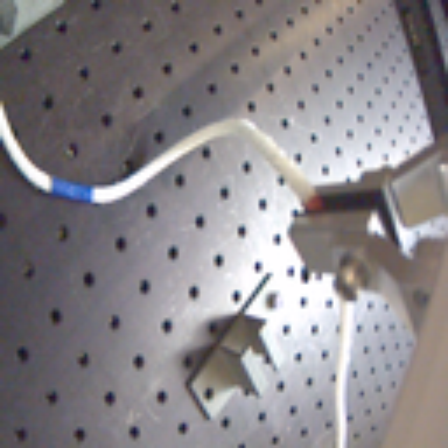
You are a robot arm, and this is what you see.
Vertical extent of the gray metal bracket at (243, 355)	0.03 m
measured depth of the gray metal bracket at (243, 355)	0.22 m
